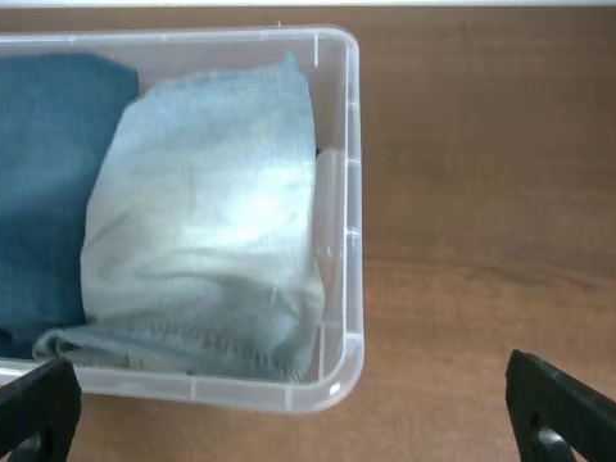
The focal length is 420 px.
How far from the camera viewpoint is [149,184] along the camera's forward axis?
0.869 feet

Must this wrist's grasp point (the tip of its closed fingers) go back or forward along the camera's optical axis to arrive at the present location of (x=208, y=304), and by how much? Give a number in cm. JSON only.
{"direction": "forward", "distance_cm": 14.7}

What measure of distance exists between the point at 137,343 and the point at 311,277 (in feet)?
0.34

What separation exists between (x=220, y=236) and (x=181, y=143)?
0.232 feet

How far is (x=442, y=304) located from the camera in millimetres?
349

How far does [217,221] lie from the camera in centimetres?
26.9

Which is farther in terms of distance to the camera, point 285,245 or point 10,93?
point 10,93

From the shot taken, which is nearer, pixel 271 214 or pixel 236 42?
pixel 271 214

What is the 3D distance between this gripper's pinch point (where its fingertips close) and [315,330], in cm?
14.6

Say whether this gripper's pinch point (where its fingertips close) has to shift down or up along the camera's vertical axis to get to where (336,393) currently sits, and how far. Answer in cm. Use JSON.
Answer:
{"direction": "down", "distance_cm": 3.9}

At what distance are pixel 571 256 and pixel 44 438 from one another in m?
0.41

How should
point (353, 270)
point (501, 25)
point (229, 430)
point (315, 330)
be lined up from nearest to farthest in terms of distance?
1. point (353, 270)
2. point (315, 330)
3. point (229, 430)
4. point (501, 25)

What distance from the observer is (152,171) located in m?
0.27

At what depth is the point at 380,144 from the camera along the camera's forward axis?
449 mm

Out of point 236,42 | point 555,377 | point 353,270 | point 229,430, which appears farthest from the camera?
point 236,42

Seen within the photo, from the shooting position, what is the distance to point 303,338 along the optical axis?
23.7 cm

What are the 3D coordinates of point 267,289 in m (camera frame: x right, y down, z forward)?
(-0.025, 0.035, 0.250)

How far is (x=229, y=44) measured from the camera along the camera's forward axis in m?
0.33

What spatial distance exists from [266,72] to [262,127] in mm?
53

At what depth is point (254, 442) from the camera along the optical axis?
293 millimetres

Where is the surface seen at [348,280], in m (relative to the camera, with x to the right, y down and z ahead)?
(0.020, 0.025, 0.215)

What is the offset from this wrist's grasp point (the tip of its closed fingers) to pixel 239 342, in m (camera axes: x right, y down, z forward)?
(-0.030, 0.026, 0.131)

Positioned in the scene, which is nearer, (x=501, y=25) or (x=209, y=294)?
(x=209, y=294)

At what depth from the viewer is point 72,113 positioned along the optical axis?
30.0 centimetres

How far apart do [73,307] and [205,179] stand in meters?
0.12

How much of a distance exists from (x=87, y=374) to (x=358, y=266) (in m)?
0.14

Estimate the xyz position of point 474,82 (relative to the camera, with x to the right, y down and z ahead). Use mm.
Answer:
(193, -173, 500)
